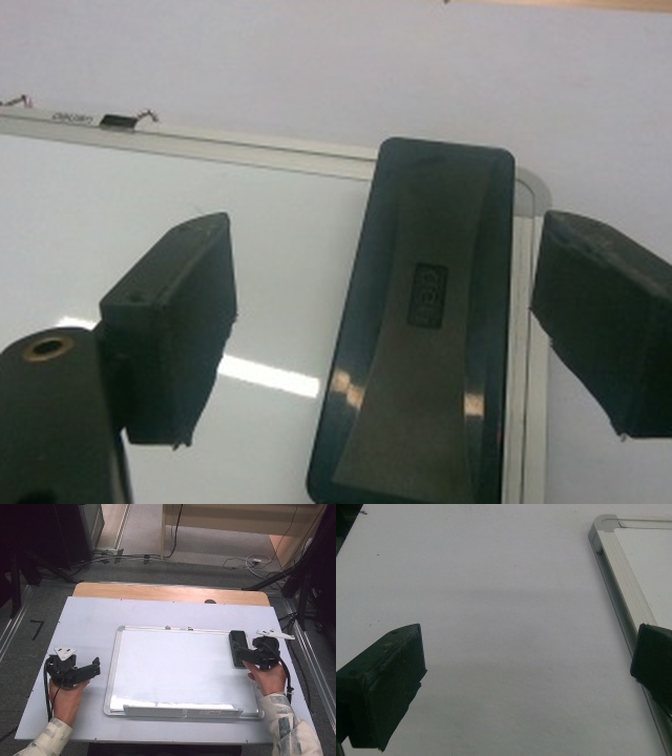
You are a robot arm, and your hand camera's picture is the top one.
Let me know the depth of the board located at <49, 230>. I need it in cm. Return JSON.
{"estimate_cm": 21.1}
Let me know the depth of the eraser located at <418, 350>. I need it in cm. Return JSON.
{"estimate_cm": 13.9}
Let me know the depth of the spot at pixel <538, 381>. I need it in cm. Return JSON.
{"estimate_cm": 15.8}
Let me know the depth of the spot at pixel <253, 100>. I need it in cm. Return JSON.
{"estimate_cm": 25.5}
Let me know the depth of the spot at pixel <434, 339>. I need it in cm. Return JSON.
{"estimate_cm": 14.0}
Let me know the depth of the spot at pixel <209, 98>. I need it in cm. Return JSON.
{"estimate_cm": 25.9}
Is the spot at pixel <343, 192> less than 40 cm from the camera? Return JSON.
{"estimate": true}
